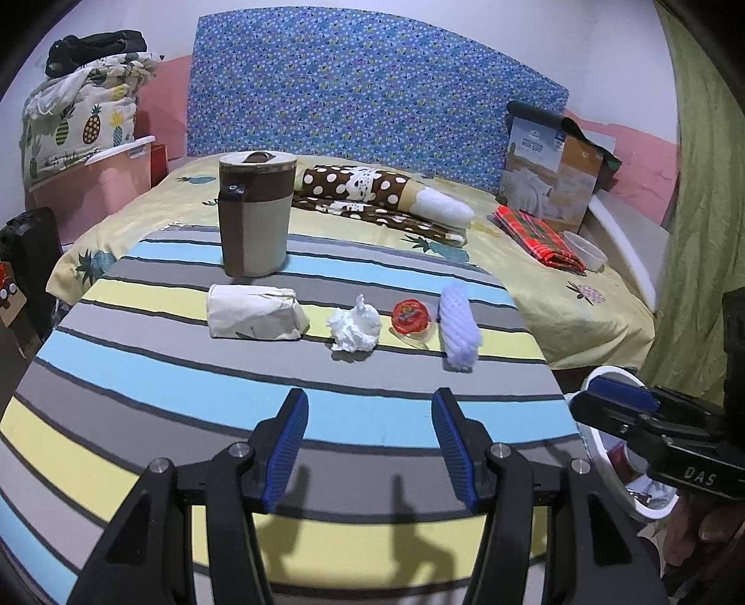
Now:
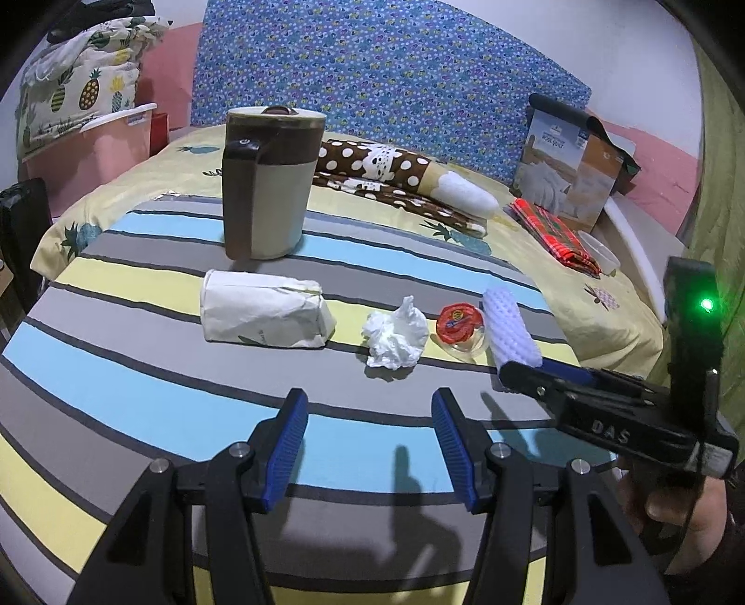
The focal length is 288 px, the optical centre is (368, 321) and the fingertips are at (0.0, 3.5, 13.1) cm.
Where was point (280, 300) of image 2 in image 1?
[264, 303]
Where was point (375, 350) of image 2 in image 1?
[337, 338]
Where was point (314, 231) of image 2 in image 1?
[296, 251]
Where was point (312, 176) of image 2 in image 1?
[291, 206]
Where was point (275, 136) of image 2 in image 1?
[256, 180]
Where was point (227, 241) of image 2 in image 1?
[226, 263]
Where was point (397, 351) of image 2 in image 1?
[352, 336]
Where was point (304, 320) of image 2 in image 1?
[283, 317]
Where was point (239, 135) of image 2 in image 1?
[228, 181]
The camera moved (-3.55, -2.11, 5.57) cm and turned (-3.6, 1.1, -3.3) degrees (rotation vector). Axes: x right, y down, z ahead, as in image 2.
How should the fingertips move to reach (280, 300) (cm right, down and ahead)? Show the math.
Same point in image 1: (264, 303)
Lens distortion: too large to triangulate
Depth by eye ~ 17.1 cm
Right of the camera ~ -5.4 cm
Down from the camera ~ -1.2 cm
From the fingertips = (right, down, depth) - fingertips = (-5.4, -1.2, 17.1) - (0.0, 3.5, 13.1) = (-5.4, -4.7, 4.0) cm
If I closed now, would that point be between the fingertips? no
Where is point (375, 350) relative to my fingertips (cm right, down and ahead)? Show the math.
Same point in image 1: (337, 338)
Lens distortion: small
With the camera's turn undone = (337, 338) rotated by (3.6, -1.1, 3.3) degrees = (331, 318)
Parallax in x = 331 - 375 = -44 px
Pixels from centre = 331 - 368 = -37 px
Depth = (focal length * move right - pixels from centre * move ahead) / parallax = (288 * (-3.55) - (-37) * 5.57) / (-44) = (-1022.4 - (-206.09)) / (-44) = -816.31 / (-44) = 18.6 cm
Right of the camera = (x - centre x) * depth / focal length = (375 - 368) * 18.6 / 288 = 0.5 cm
Down from the camera = (y - centre y) * depth / focal length = (350 - 321) * 18.6 / 288 = 1.9 cm
From the fingertips = (right, down, depth) - fingertips = (0.5, 1.9, 18.6) - (0.0, 3.5, 13.1) = (0.5, -1.6, 5.5) cm
If I closed now, would that point be between the fingertips? no
